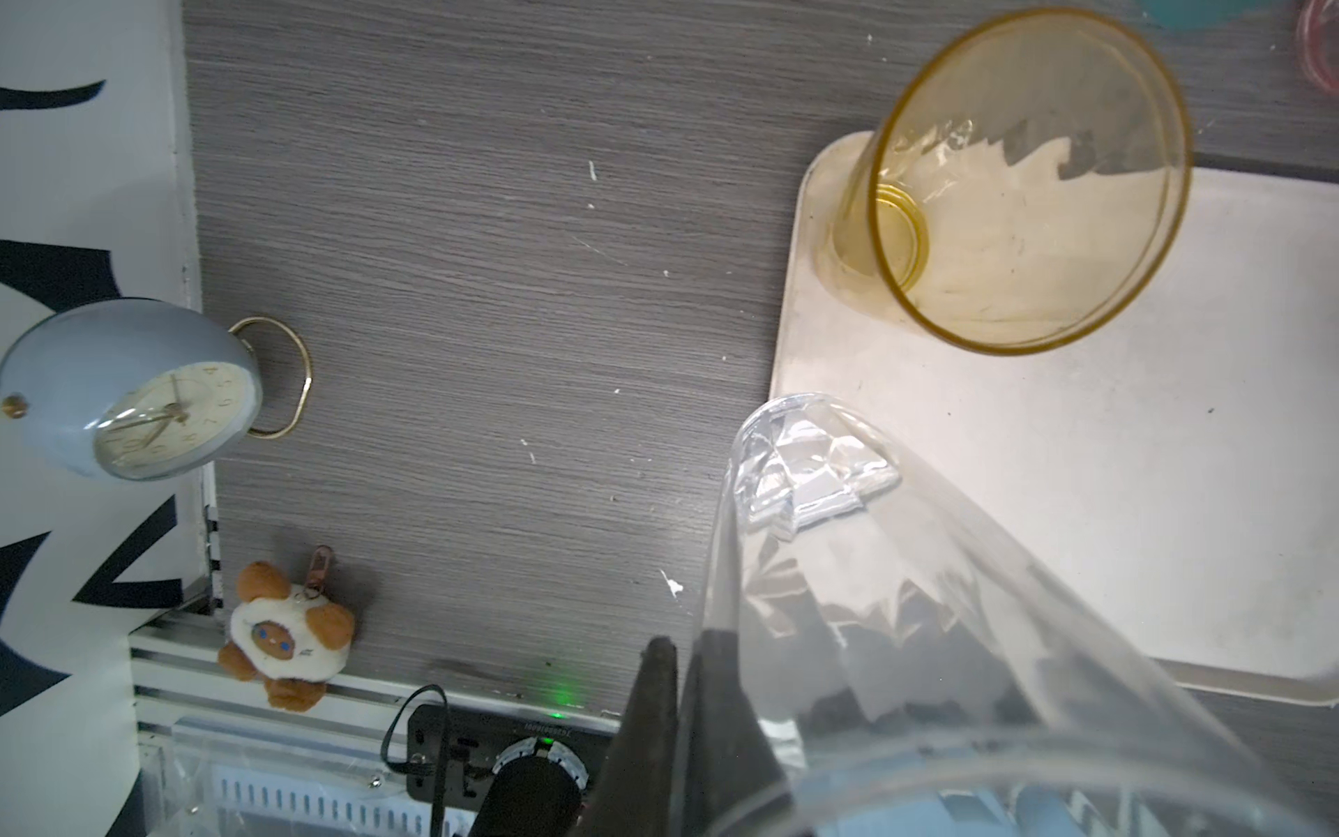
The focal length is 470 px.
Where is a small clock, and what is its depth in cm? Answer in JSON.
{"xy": [130, 391], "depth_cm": 21.7}
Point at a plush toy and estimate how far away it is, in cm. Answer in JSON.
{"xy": [291, 637], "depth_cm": 29.4}
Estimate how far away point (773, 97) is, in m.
0.25
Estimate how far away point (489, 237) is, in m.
0.28
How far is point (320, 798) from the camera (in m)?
0.35
